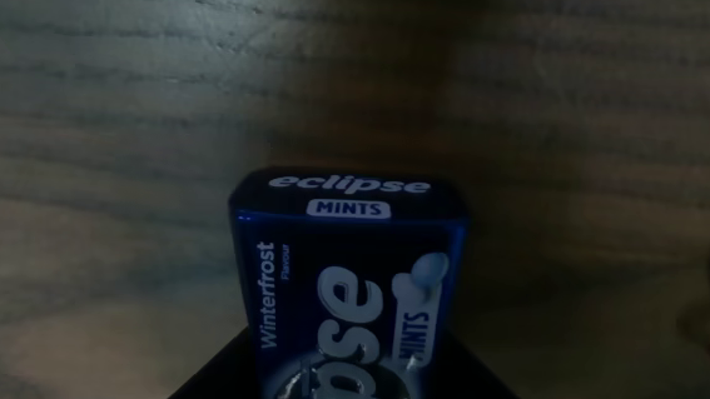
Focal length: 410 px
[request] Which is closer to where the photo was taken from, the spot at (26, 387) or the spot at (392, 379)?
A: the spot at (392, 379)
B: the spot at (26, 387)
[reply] A
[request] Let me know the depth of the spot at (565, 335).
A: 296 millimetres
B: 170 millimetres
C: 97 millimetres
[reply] C
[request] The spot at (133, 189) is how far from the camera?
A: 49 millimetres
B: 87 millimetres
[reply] B
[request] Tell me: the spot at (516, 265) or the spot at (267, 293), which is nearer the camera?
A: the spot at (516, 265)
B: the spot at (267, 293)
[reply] B
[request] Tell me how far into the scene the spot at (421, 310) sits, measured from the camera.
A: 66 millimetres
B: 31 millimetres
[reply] A
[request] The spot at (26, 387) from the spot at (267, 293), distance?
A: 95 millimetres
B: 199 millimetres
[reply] A
